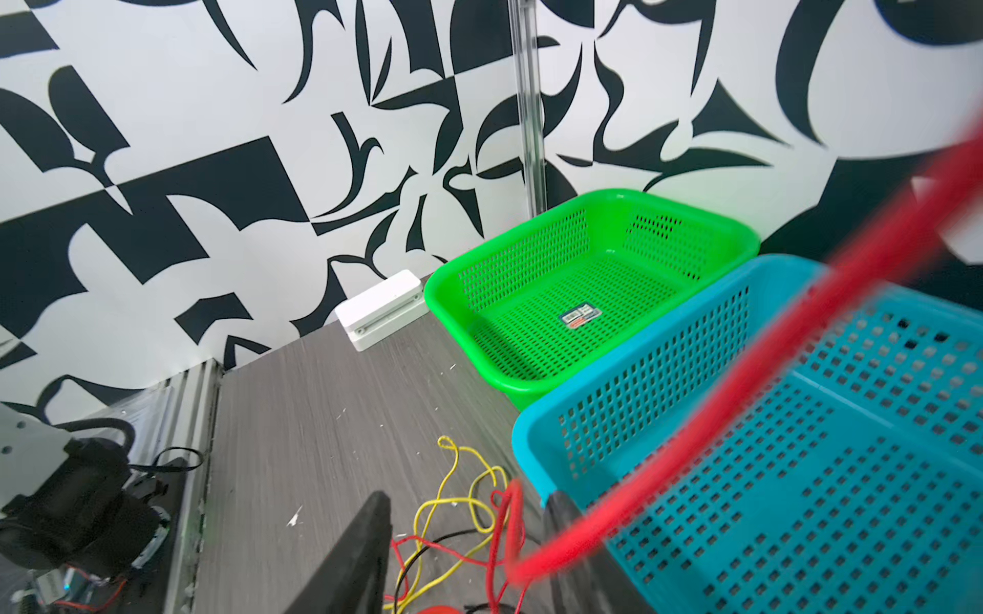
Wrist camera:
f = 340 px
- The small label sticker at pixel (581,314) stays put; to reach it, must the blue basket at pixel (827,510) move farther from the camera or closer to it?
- farther
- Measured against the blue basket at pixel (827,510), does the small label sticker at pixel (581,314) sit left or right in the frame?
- left
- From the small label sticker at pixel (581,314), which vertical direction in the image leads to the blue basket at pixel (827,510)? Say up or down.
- down
